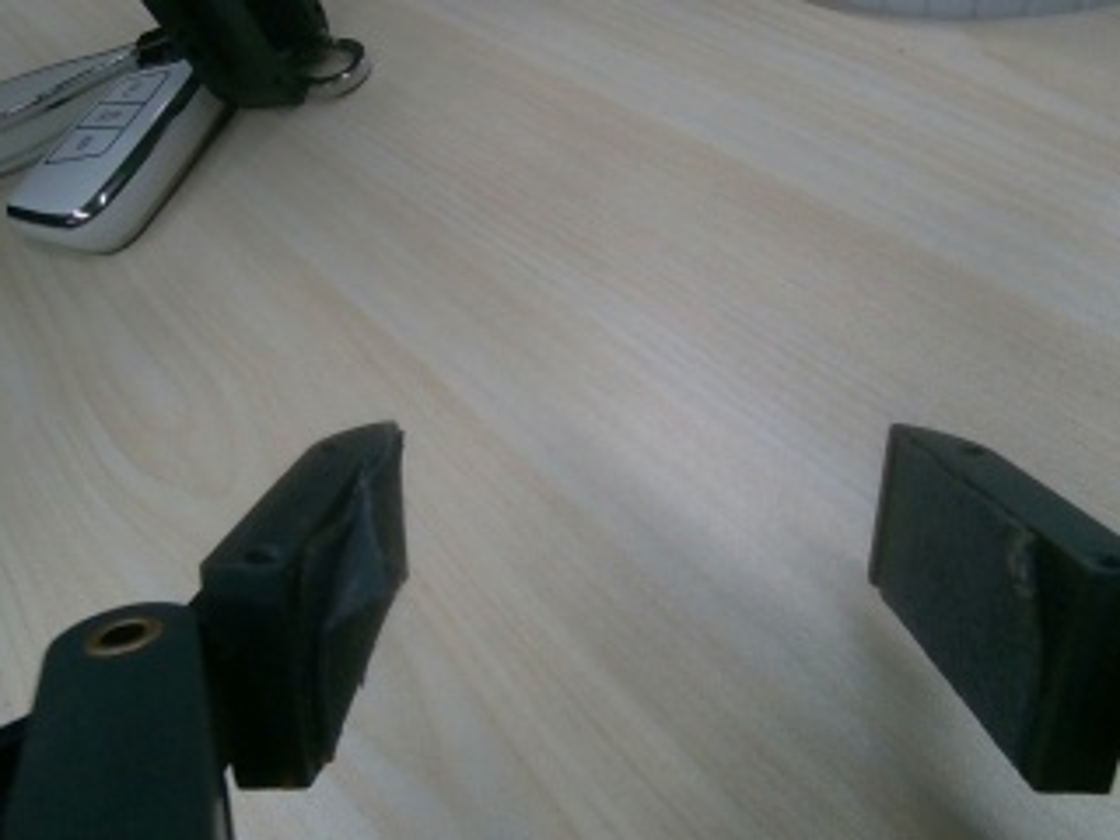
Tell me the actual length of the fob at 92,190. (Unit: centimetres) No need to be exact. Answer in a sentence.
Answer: In the real world, the longest dimension of the fob at 92,190 is about 6 cm.
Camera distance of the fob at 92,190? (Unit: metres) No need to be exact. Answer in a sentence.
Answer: From where the picture was taken, the fob at 92,190 is about 0.20 m away.
